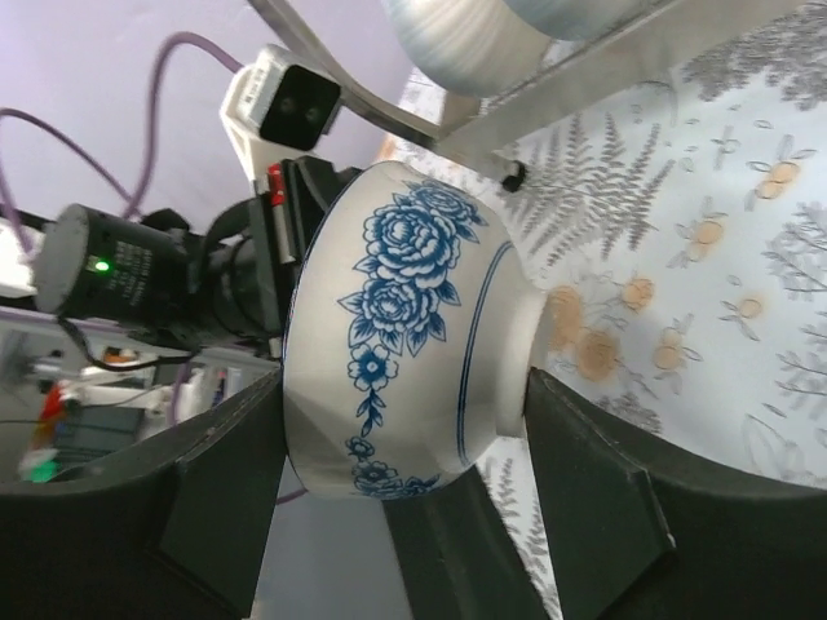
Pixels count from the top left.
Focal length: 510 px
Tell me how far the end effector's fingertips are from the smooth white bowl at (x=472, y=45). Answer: Approx. 20.7 cm
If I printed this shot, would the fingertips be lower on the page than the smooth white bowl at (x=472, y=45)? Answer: Yes
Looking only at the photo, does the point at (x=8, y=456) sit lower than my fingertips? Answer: Yes
